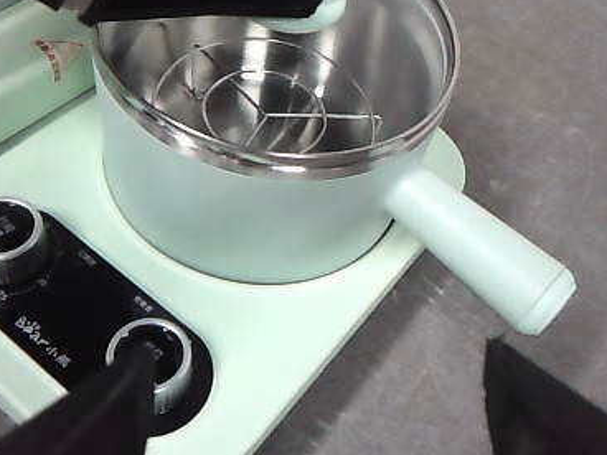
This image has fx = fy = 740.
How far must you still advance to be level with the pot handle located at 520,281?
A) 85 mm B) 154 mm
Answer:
B
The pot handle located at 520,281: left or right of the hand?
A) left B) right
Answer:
B
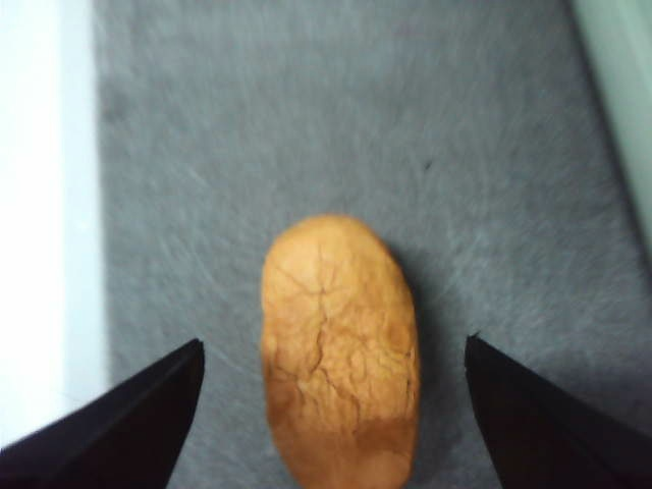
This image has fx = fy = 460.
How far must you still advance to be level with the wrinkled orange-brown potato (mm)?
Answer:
14 mm
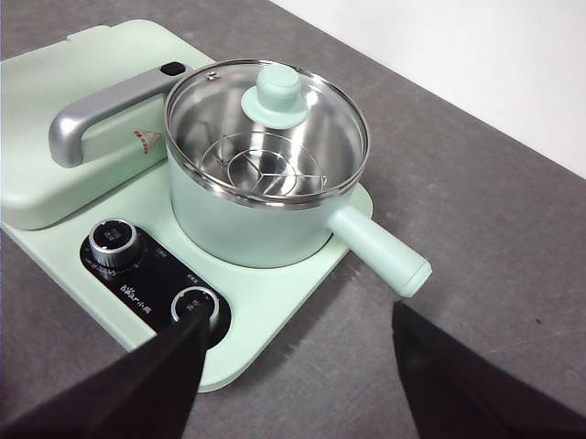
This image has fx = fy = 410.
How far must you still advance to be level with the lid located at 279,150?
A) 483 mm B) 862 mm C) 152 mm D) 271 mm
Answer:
D
